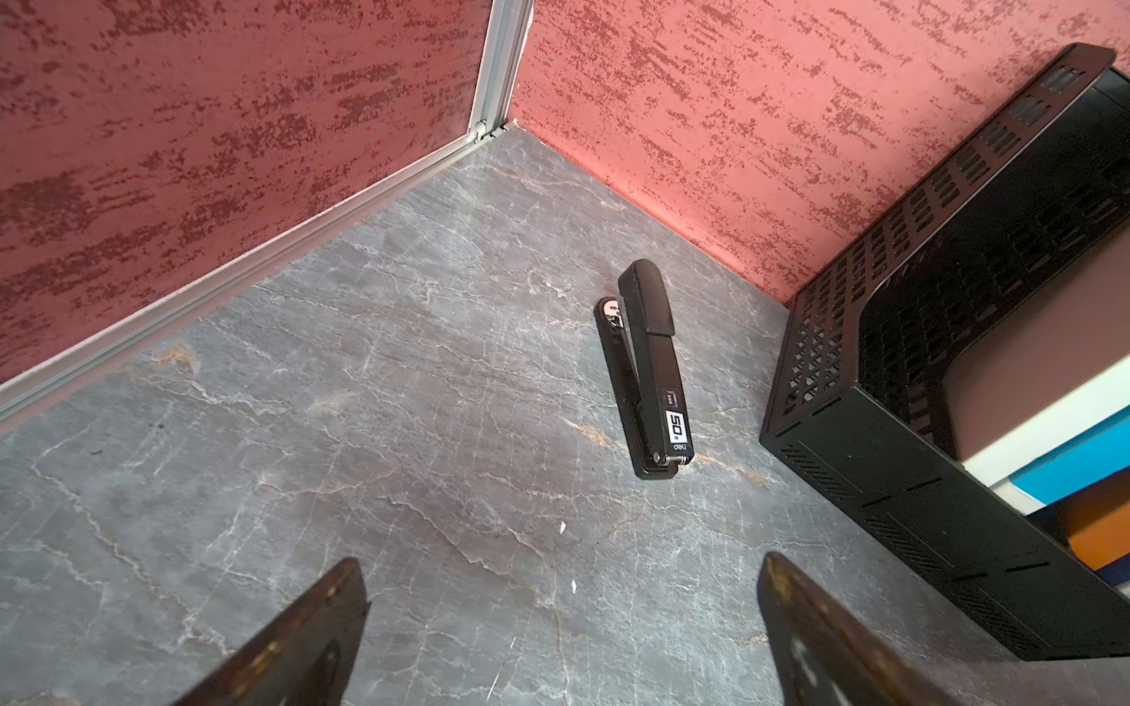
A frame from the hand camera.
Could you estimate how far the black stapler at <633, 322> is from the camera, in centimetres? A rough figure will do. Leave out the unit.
29
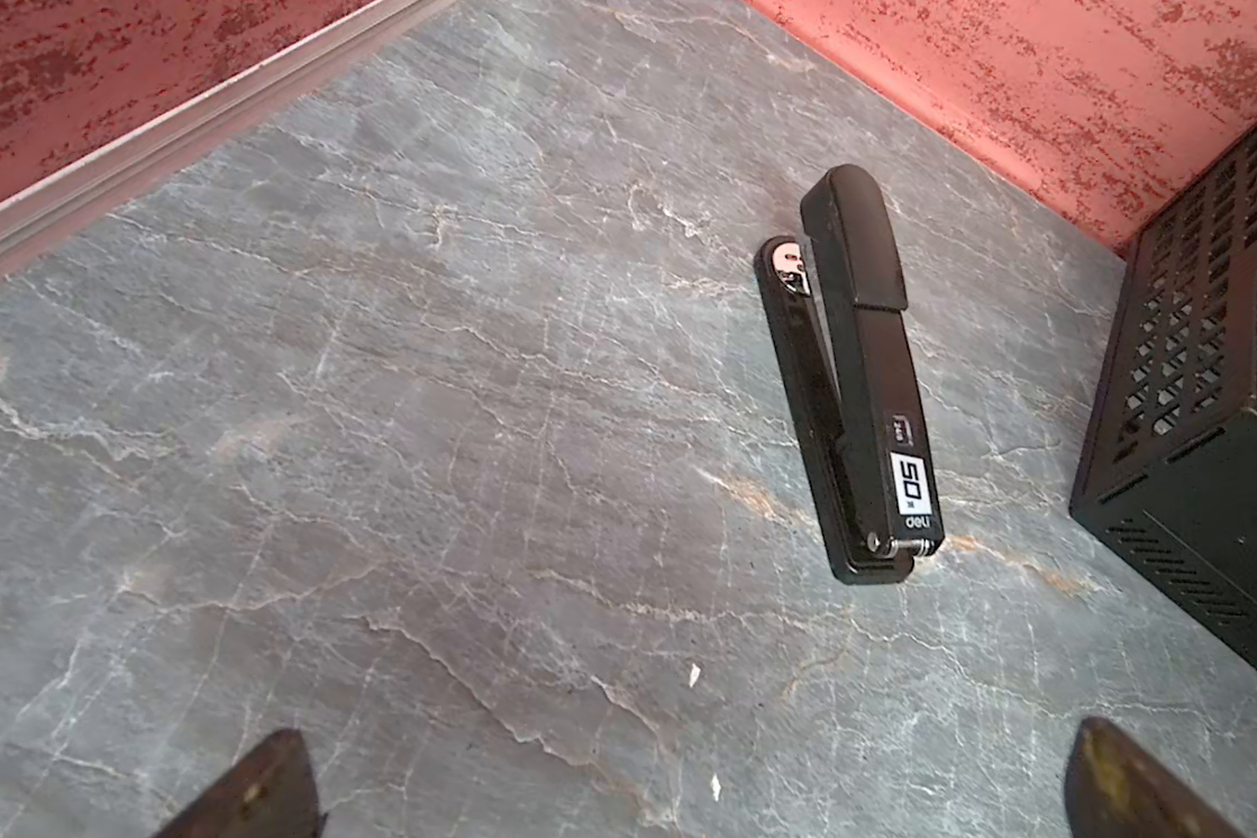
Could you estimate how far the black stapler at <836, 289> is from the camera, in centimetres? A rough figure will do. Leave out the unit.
29
